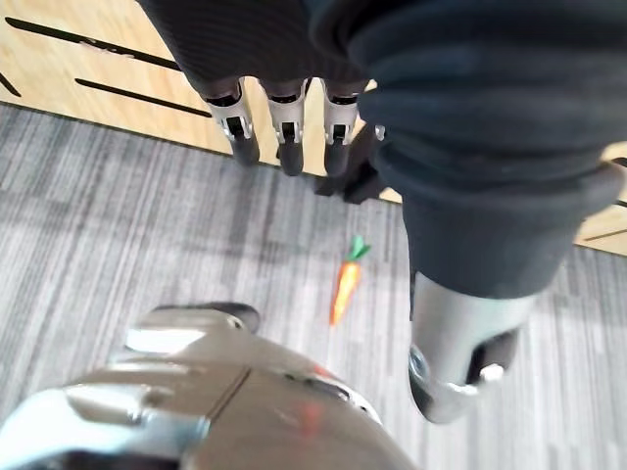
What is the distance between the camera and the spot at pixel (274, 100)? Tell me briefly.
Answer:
It's 0.139 m away.
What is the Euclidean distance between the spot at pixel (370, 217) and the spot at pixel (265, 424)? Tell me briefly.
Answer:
Roughly 0.609 m in a straight line.
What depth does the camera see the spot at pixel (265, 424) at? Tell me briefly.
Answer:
I'd say 0.166 m.
